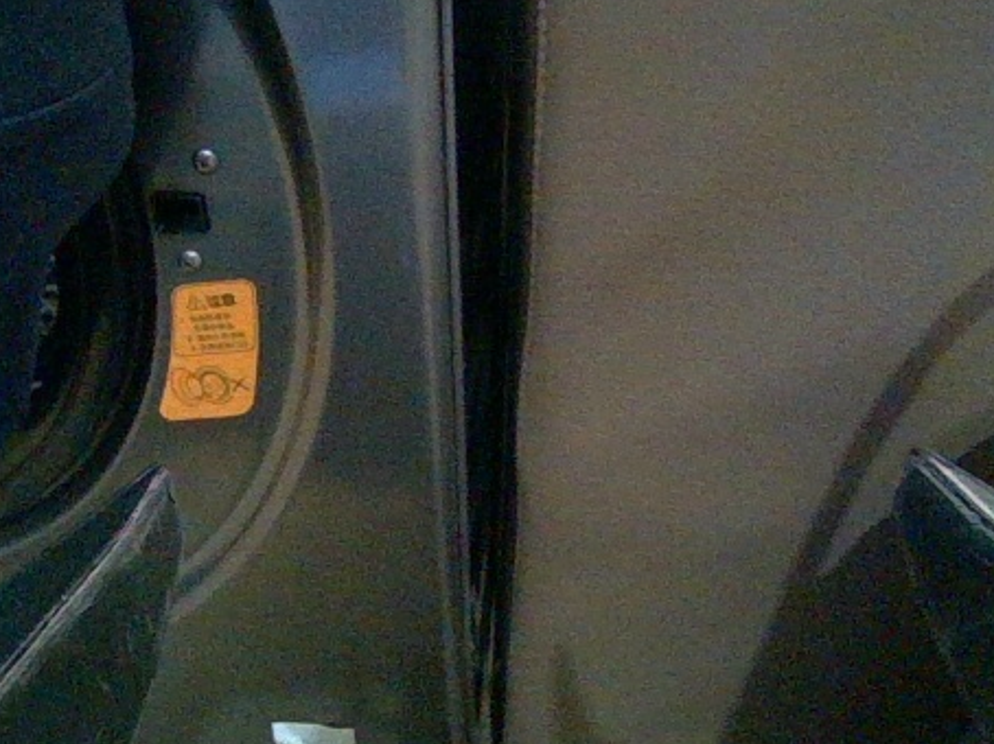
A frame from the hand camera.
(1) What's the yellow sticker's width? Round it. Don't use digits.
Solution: three centimetres
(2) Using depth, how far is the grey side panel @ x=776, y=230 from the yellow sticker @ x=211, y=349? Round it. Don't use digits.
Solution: twenty centimetres
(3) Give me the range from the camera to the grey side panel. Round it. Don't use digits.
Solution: thirty centimetres
